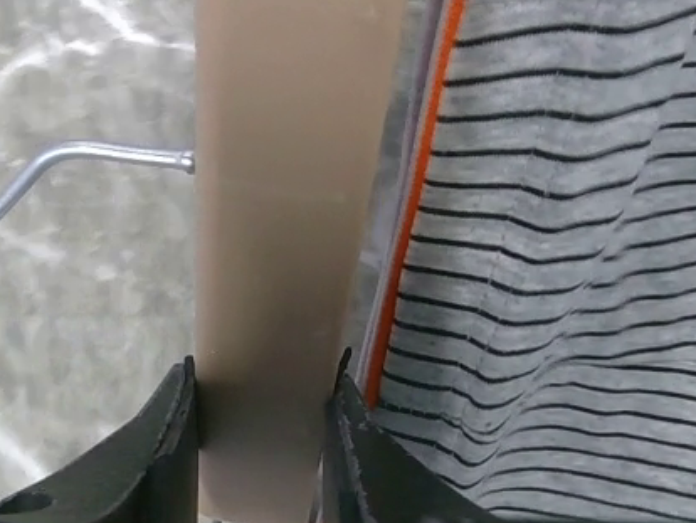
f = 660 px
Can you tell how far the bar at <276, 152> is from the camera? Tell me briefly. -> Roughly 10.2 cm.
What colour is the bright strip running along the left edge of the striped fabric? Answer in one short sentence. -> The strip is orange.
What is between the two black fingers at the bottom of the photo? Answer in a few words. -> A smooth, light brown object
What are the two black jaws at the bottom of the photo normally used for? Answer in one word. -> Gripping
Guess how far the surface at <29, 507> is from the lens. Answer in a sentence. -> It's 6.8 cm away.
